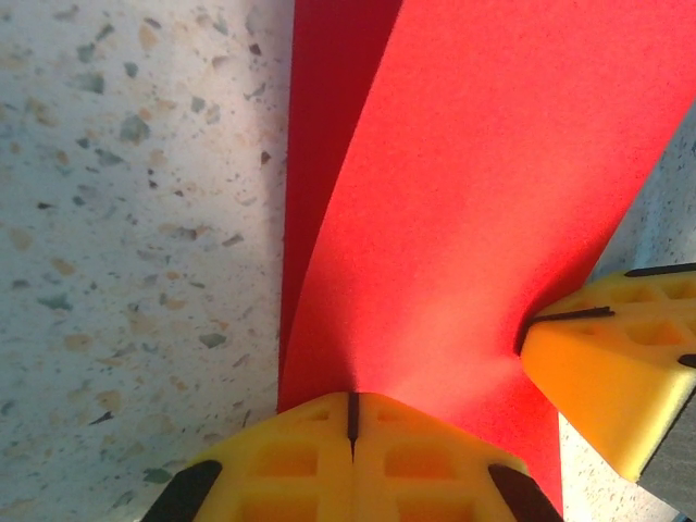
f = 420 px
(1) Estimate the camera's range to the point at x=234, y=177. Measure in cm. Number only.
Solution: 6.6
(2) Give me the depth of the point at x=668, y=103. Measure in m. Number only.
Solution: 0.124
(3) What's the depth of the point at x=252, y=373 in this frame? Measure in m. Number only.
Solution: 0.078
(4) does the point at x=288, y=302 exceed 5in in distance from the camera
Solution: nope
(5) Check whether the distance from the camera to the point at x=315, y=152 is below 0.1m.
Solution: yep
